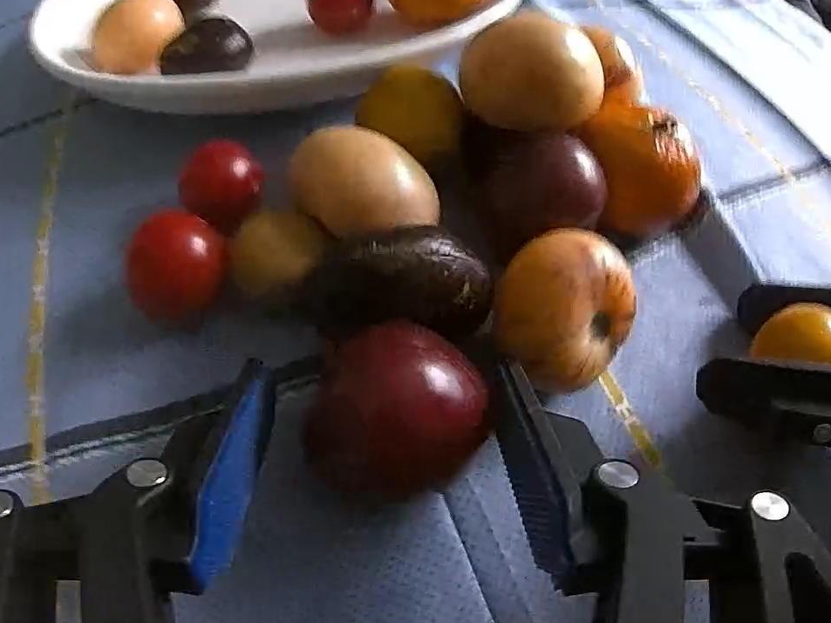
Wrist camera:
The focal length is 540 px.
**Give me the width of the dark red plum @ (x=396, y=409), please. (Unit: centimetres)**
roughly 3.5 centimetres

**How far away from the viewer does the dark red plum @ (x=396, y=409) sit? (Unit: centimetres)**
roughly 9.8 centimetres

